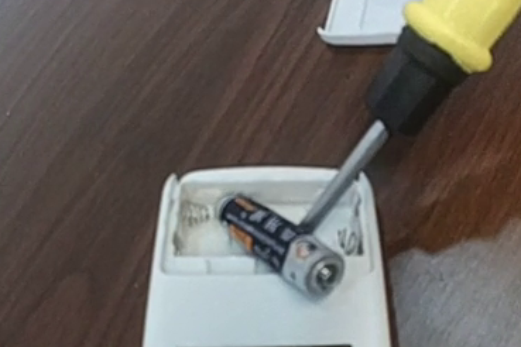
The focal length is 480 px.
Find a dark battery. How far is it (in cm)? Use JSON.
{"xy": [290, 250], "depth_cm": 10.2}
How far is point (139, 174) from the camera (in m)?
0.17
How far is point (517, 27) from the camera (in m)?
0.13
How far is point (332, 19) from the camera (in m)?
0.16
